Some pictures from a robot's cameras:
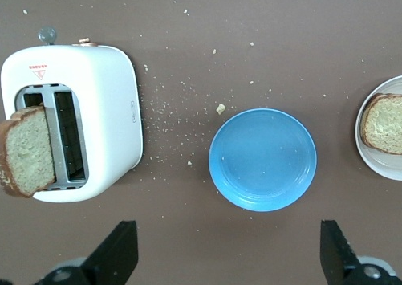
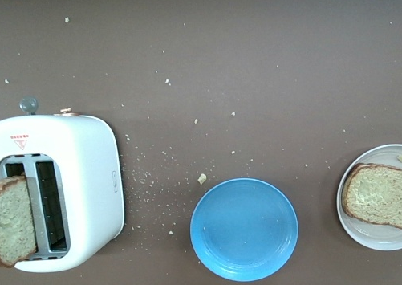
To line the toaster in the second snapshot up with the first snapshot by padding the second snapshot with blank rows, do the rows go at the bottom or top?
bottom
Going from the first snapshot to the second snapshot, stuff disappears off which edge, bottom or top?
bottom
